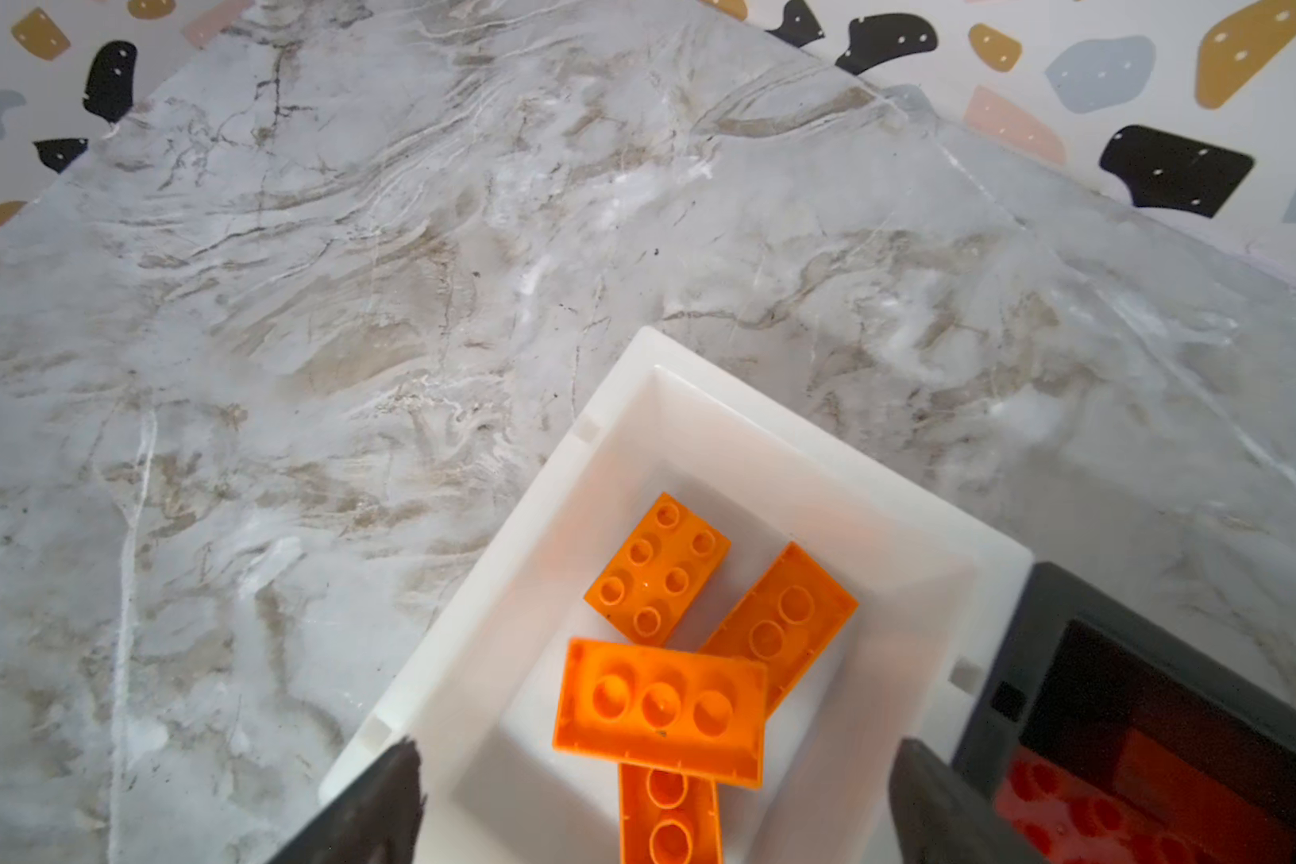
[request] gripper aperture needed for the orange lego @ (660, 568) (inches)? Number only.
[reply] 1.2
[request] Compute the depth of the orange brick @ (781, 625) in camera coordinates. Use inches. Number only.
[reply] 7.8
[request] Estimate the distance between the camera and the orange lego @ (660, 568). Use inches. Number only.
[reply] 7.7
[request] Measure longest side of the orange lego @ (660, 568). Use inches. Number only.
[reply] 1.9
